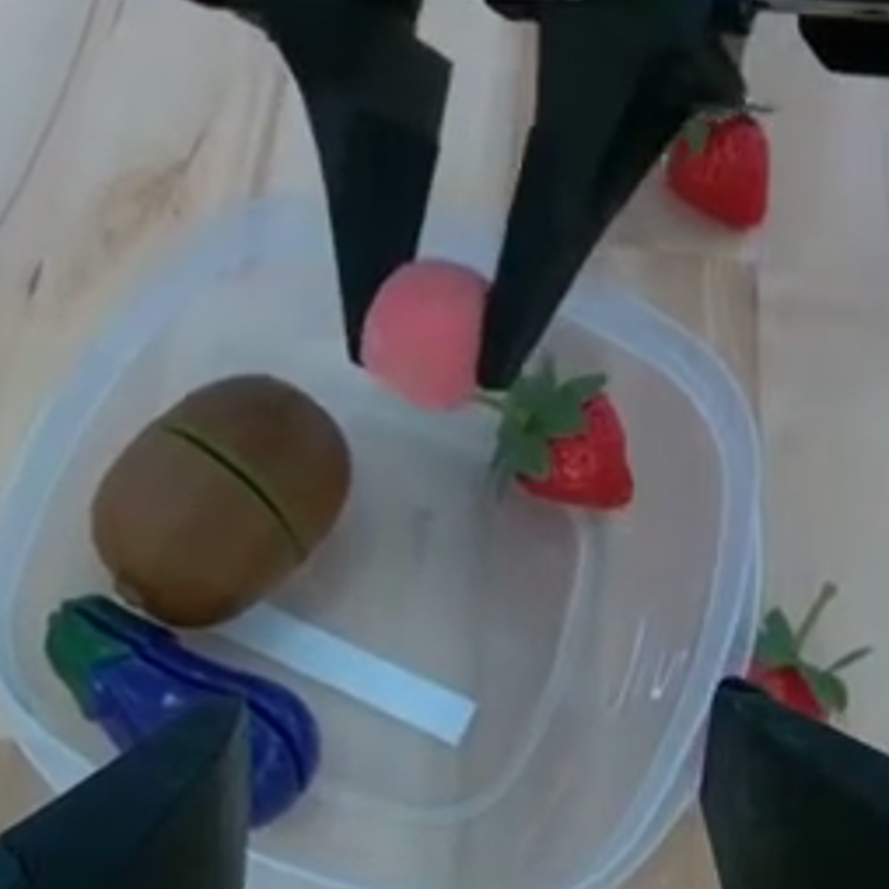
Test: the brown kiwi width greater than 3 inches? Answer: No.
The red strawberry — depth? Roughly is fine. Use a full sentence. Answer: Along the camera's viewing axis, the red strawberry is 11 inches out.
